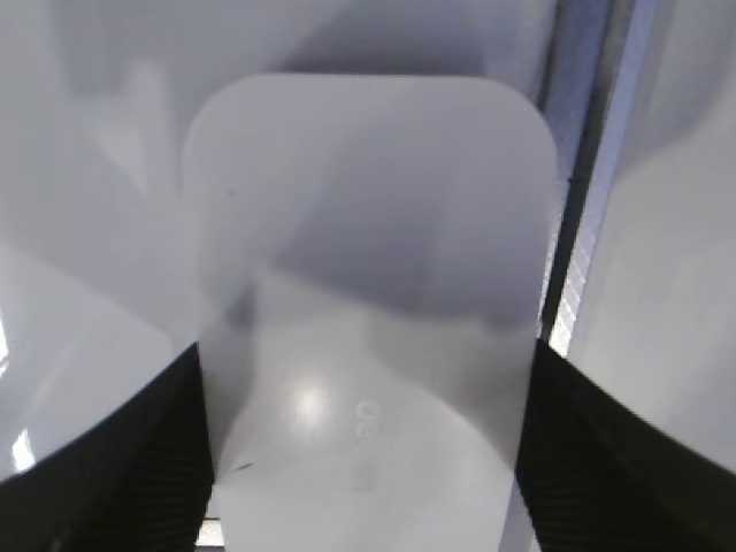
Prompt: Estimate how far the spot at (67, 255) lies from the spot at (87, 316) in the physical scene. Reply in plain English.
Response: Around 1.6 centimeters.

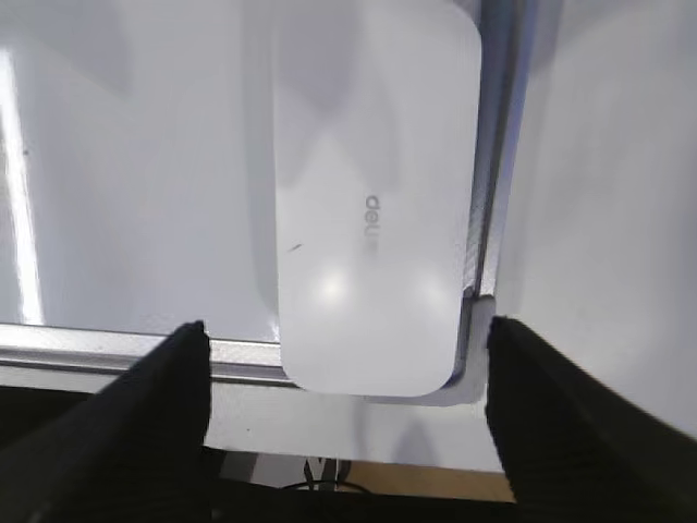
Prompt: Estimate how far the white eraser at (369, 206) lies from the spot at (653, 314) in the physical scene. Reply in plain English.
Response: Around 13.5 centimeters.

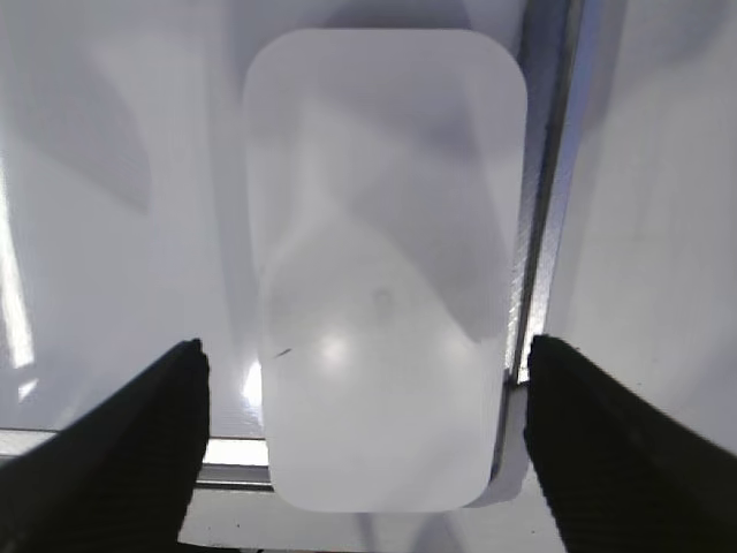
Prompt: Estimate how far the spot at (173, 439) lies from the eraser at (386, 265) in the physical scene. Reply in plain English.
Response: Around 5.7 centimeters.

